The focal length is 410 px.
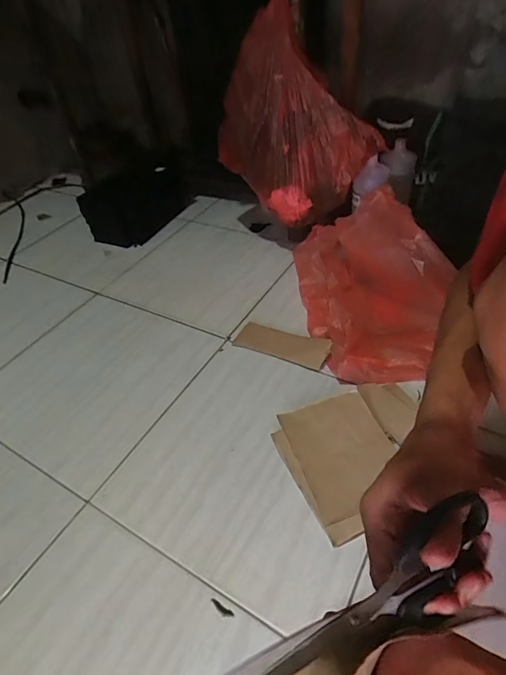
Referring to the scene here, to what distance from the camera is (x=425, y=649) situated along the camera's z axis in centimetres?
24.0

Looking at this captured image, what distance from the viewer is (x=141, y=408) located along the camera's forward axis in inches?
28.74

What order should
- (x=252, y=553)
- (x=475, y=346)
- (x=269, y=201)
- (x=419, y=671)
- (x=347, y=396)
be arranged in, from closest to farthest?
(x=419, y=671) → (x=475, y=346) → (x=252, y=553) → (x=347, y=396) → (x=269, y=201)

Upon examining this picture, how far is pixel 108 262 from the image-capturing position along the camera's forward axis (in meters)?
1.09

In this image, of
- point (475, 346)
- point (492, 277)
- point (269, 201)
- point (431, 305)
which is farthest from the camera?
point (269, 201)

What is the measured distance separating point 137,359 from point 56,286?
0.46 metres

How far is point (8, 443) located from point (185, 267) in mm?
533

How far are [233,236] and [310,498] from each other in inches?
28.80

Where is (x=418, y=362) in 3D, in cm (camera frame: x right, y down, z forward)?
(28.5, 4.4, 70.2)

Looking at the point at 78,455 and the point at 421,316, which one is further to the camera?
the point at 421,316

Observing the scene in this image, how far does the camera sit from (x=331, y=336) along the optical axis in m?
0.76

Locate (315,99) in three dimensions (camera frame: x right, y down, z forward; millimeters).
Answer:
(111, -426, 728)

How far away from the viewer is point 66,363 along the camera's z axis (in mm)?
835

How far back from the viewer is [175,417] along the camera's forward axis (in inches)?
27.73

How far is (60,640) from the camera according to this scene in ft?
1.63

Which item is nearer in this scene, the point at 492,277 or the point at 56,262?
the point at 492,277

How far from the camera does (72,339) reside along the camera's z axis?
0.87 meters

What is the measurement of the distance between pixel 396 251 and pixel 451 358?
1.418 feet

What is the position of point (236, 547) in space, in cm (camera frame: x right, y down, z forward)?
(-2.3, 28.7, 55.7)

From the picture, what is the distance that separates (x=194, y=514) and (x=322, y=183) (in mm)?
665

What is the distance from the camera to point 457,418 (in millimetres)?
316

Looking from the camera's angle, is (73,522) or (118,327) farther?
(118,327)

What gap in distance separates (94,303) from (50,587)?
0.60 m
